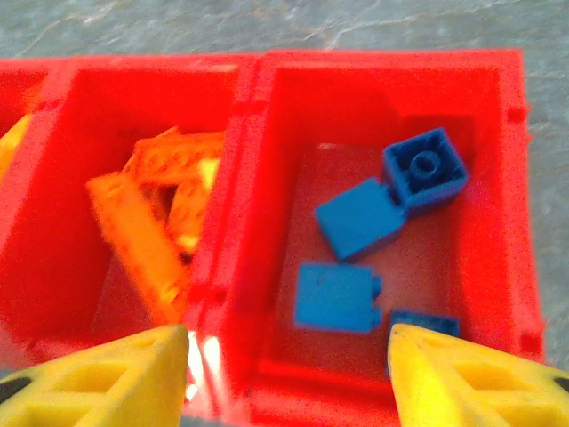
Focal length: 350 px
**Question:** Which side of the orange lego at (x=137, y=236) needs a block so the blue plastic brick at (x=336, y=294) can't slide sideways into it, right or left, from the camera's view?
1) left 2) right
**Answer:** 2

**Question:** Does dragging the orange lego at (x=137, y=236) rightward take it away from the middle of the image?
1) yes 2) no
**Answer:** 2

